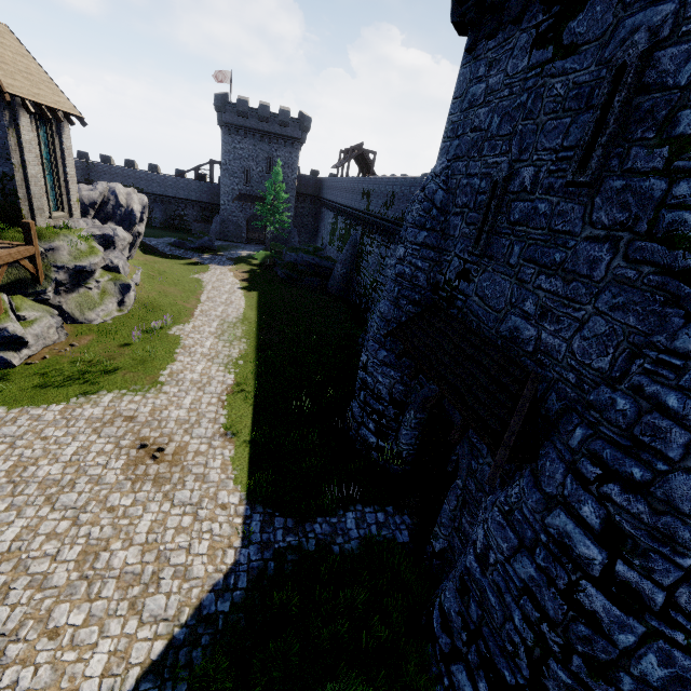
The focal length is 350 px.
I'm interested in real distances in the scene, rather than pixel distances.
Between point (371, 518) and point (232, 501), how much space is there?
419cm

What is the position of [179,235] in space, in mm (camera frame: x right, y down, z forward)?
(-21076, -13936, 43938)

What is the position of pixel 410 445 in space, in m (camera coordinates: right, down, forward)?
(2.24, 3.43, 11.85)

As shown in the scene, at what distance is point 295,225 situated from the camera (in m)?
52.9

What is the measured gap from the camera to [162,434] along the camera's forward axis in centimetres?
1177

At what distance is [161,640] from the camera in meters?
6.88

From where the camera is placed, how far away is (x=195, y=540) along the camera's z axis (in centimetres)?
877

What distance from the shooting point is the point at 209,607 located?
755cm

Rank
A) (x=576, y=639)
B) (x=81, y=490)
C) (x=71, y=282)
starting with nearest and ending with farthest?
1. (x=576, y=639)
2. (x=81, y=490)
3. (x=71, y=282)

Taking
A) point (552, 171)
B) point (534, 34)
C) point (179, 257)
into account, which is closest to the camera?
point (552, 171)

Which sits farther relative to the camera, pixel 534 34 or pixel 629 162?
pixel 534 34

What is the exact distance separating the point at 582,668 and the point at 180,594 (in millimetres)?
7566

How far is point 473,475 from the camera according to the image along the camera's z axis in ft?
27.0

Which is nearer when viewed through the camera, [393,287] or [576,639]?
[576,639]

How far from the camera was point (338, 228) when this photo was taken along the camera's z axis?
39156 millimetres

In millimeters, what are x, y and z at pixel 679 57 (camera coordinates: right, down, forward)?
(4526, -3897, 4680)

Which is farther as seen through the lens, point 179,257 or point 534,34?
point 179,257

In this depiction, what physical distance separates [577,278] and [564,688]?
621 centimetres

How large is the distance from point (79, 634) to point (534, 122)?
13.6 m

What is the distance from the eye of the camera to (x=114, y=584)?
7.52 metres

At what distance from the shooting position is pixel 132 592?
7.48m

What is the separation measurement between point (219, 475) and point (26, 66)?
22.5 metres

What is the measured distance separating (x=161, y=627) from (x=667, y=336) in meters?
10.2
